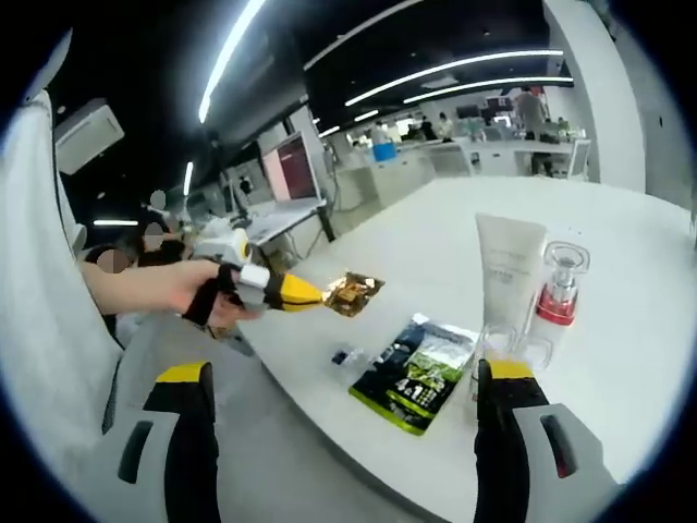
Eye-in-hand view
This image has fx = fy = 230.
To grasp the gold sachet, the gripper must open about five centimetres.
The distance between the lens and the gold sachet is twenty-seven centimetres.
